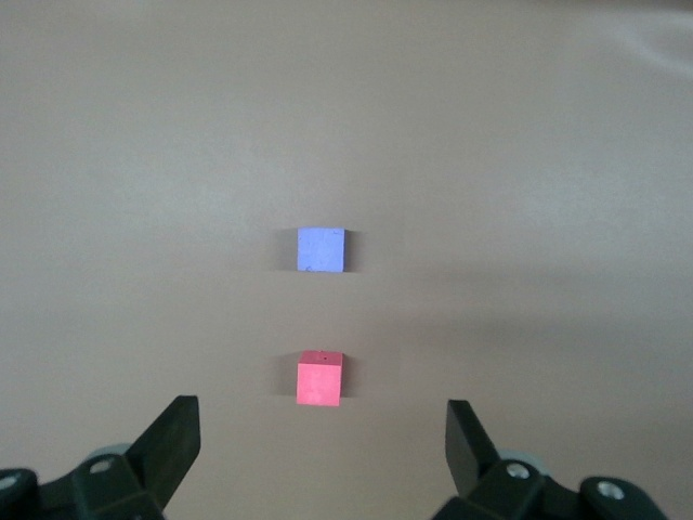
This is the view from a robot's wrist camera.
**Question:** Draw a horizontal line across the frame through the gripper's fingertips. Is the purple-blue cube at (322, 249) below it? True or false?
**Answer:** false

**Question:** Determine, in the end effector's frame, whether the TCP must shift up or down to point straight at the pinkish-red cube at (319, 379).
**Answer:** down

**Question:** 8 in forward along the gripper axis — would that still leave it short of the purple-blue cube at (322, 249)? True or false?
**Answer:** true

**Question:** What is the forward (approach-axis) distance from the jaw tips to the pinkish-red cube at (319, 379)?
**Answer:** 409 mm

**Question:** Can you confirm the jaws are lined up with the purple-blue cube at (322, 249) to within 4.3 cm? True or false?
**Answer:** false

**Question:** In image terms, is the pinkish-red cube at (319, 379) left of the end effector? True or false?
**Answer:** true

